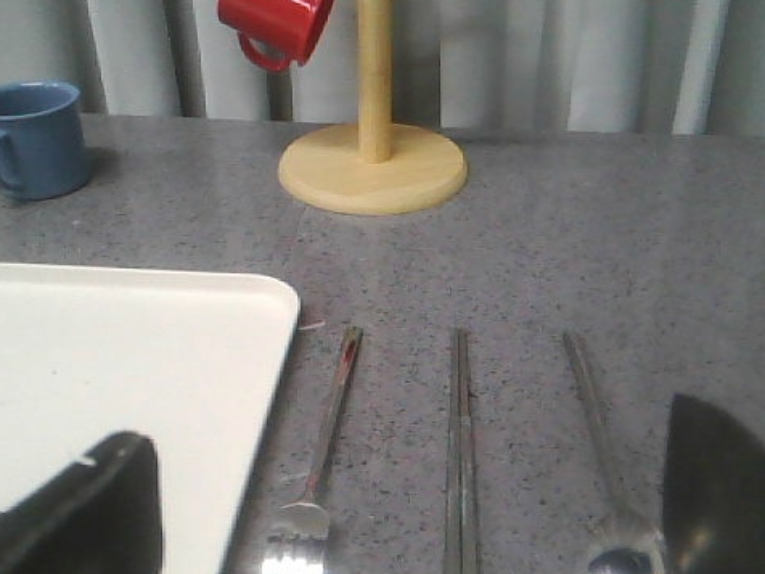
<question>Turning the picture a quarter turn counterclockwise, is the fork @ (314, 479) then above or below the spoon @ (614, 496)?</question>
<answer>below</answer>
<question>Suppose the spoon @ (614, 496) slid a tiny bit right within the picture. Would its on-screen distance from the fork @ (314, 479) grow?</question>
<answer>yes</answer>
